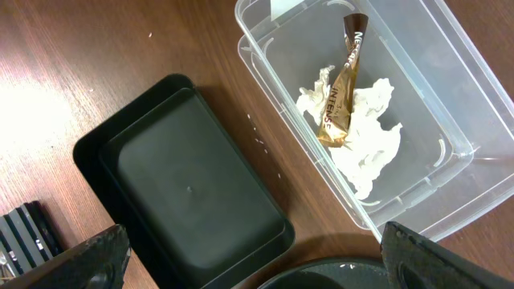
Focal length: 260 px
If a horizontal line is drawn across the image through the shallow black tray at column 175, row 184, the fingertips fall below it.
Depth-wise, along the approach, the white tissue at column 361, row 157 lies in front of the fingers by 22.8 centimetres.
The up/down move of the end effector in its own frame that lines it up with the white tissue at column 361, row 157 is 9.3 centimetres down.
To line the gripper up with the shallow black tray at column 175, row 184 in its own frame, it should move 11.7 centimetres to the left and 14.1 centimetres down.
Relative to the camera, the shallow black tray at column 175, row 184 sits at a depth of 37.0 centimetres.
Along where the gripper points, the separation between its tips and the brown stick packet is 23.7 centimetres.
